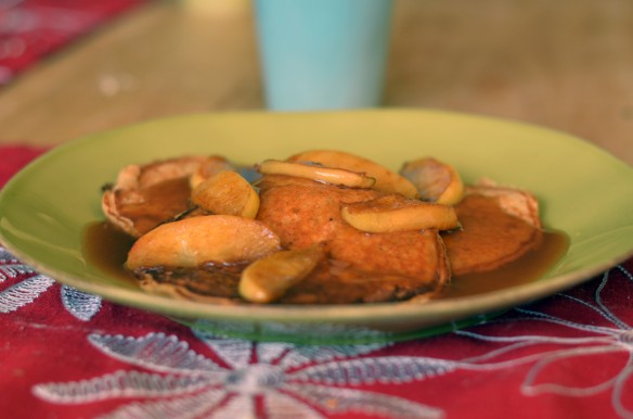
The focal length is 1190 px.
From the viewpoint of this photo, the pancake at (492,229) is 53.0 cm away.
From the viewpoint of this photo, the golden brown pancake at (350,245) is 47.9 cm away.
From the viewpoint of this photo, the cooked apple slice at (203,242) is 48.2 cm away.
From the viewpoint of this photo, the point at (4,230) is 47.9 cm away.
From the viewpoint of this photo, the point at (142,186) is 57.8 cm away.
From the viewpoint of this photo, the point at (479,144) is 62.3 cm away.
